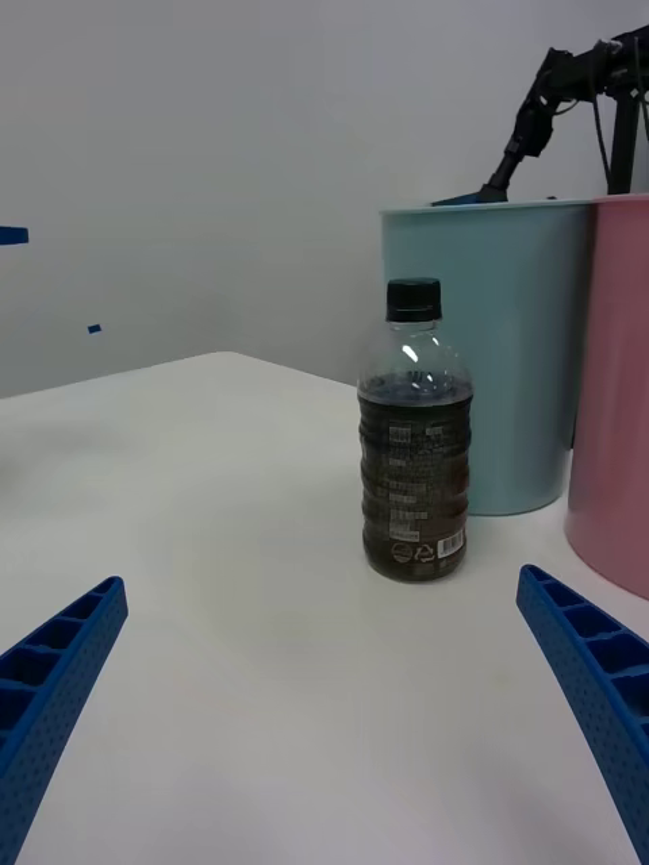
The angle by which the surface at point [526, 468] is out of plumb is 1 degree.
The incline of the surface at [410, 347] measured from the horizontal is 50 degrees.
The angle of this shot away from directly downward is 68 degrees.
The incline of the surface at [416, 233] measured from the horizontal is 86 degrees.
